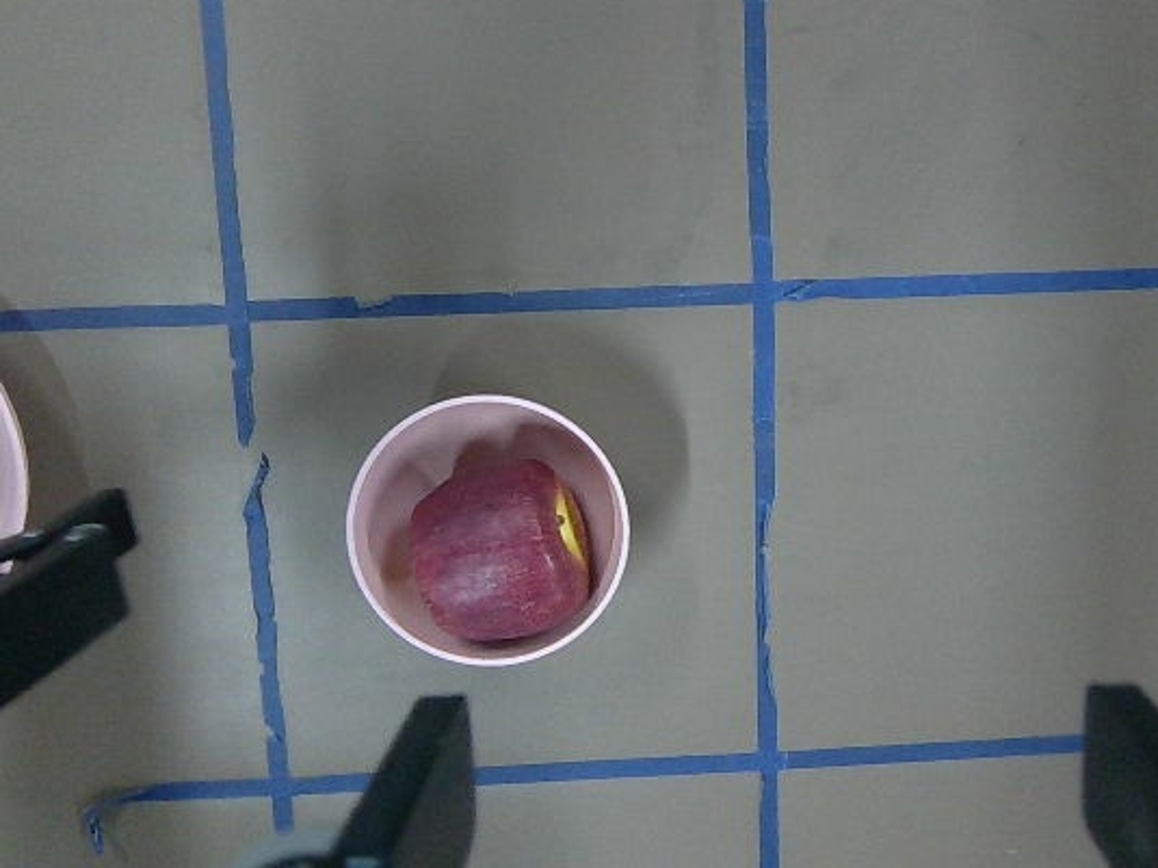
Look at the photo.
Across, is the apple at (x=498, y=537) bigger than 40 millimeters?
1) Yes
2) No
1
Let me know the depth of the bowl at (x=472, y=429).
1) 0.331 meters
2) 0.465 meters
2
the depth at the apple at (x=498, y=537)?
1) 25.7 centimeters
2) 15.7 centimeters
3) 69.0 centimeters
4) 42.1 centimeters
4
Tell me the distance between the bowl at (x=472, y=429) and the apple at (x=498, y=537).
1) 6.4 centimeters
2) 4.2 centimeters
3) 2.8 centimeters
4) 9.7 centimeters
1
